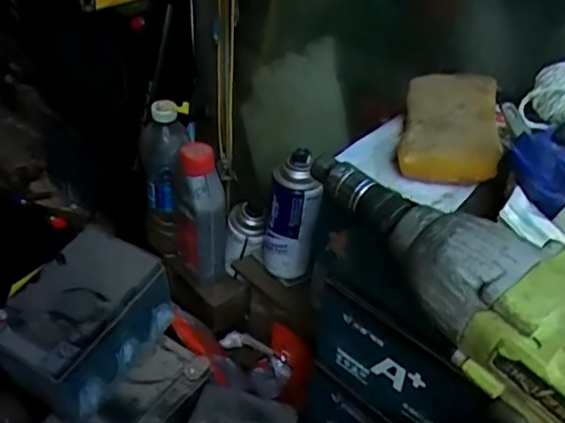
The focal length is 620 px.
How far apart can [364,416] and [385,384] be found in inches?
2.10

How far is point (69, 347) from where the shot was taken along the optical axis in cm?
51.7

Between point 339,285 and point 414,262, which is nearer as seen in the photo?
point 414,262

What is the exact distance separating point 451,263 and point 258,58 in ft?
1.841

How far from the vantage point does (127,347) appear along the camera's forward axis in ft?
1.897

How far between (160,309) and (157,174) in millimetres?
279

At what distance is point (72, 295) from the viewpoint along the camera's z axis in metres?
0.547

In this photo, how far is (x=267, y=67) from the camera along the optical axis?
0.751m

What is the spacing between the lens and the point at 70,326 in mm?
527

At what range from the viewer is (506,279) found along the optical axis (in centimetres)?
26.2

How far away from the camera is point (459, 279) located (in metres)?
0.273

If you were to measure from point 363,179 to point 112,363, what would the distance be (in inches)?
13.49

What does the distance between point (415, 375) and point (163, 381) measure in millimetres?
271

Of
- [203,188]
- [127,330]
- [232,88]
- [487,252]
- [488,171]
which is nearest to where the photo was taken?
[487,252]

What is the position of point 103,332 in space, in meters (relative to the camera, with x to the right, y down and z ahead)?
(-0.158, 0.107, 0.540)

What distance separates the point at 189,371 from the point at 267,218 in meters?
0.233

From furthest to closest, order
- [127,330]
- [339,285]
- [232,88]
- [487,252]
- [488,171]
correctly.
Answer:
[232,88]
[127,330]
[339,285]
[488,171]
[487,252]

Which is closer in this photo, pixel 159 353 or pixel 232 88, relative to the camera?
pixel 159 353

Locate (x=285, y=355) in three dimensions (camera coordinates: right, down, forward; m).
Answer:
(0.003, 0.183, 0.785)

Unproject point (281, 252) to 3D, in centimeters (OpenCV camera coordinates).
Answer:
(-0.1, 5.0, 75.2)

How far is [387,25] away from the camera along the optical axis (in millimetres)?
618

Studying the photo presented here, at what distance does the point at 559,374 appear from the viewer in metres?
0.247

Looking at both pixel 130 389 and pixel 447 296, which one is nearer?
pixel 447 296
